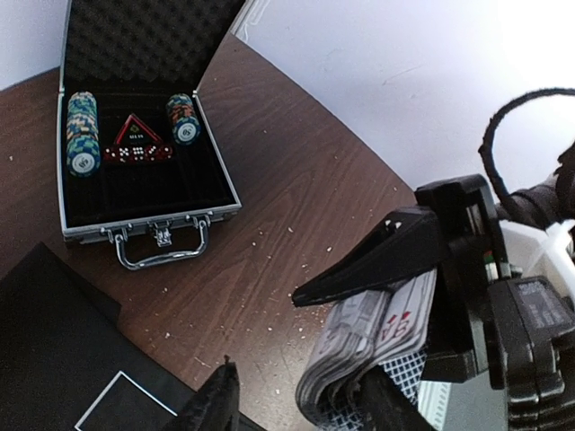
How much more forward travel do the fingers need to be level with the open case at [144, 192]?
Roughly 23.6 cm
what's the side-to-side gap from the fingers to the open case
Left by 17.9 cm
